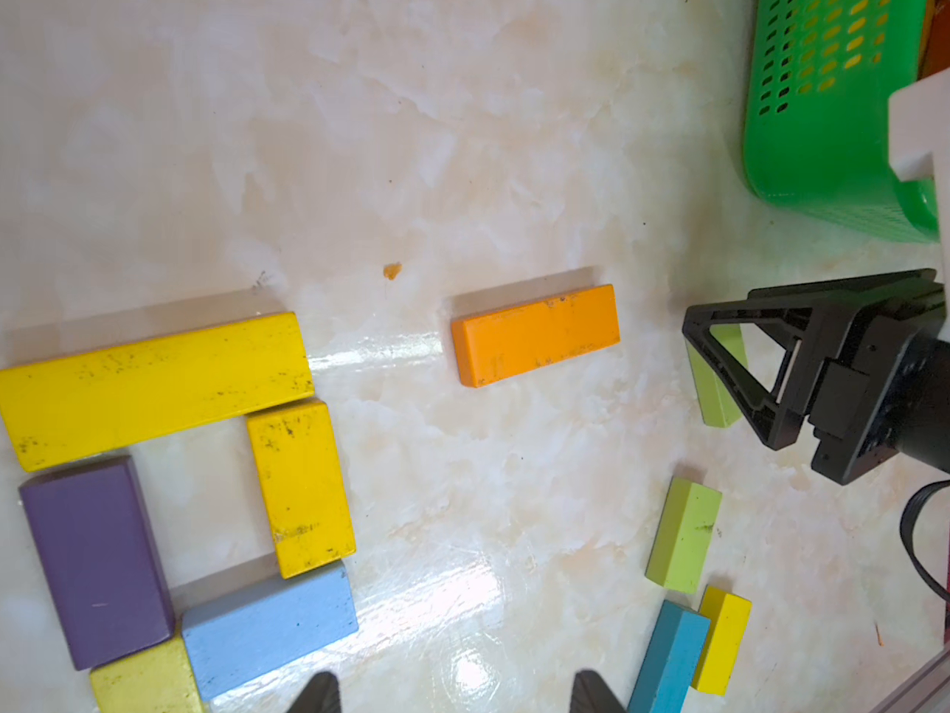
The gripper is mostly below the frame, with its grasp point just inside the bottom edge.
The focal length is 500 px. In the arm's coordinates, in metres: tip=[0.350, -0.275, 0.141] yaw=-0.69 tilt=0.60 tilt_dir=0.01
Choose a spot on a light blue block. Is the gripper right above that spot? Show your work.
Light blue block: pixel (269, 623)
Spot straight below the gripper: (331, 527)
Error right in the picture ≈ -0.024 m
Error up in the picture ≈ -0.032 m
Picture right, in the arm's axes = (cos(yaw), sin(yaw)) = (cos(-0.69), sin(-0.69)) = (0.771, -0.637)
Picture up, in the arm's axes = (-sin(yaw), cos(yaw)) = (0.637, 0.771)
Move = error right × picture right + error up × picture up = -0.024 × (0.771, -0.637) + (-0.032) × (0.637, 0.771) = (-0.039, -0.009) m
Target = tip + move = (0.350, -0.275) + (-0.039, -0.009) = (0.311, -0.284) m
Distance to move = √((-0.039)² + (-0.009)²) = 0.040 m
Lined up (within 0.02 m)? 0.040 ≥ 0.02, so no
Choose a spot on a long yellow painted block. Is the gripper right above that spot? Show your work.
Long yellow painted block: pixel (82, 405)
Spot straight below the gripper: (331, 527)
Error right in the picture ≈ -0.076 m
Error up in the picture ≈ 0.048 m
Picture right, in the arm's axes = (cos(yaw), sin(yaw)) = (cos(-0.69), sin(-0.69)) = (0.771, -0.637)
Picture up, in the arm's axes = (-sin(yaw), cos(yaw)) = (0.637, 0.771)
Move = error right × picture right + error up × picture up = -0.076 × (0.771, -0.637) + 0.048 × (0.637, 0.771) = (-0.028, 0.085) m
Target = tip + move = (0.350, -0.275) + (-0.028, 0.085) = (0.322, -0.190) m
Distance to move = √((-0.028)² + 0.085²) = 0.089 m
Lined up (within 0.02 m)? 0.089 ≥ 0.02, so no
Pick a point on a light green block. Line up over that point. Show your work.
Light green block: pixel (692, 503)
Spot straight below the gripper: (331, 527)
Error right in the picture ≈ 0.207 m
Error up in the picture ≈ -0.018 m (measured in the arm's xy plane; from this camera angle, the point appears above the landing spot)
Picture right, in the arm's axes = (cos(yaw), sin(yaw)) = (cos(-0.69), sin(-0.69)) = (0.771, -0.637)
Picture up, in the arm's axes = (-sin(yaw), cos(yaw)) = (0.637, 0.771)
Move = error right × picture right + error up × picture up = 0.207 × (0.771, -0.637) + (-0.018) × (0.637, 0.771) = (0.148, -0.146) m
Target = tip + move = (0.350, -0.275) + (0.148, -0.146) = (0.498, -0.421) m
Distance to move = √(0.148² + (-0.146)²) = 0.208 m
Already lined up (within 0.02 m)? 0.208 ≥ 0.02, so no
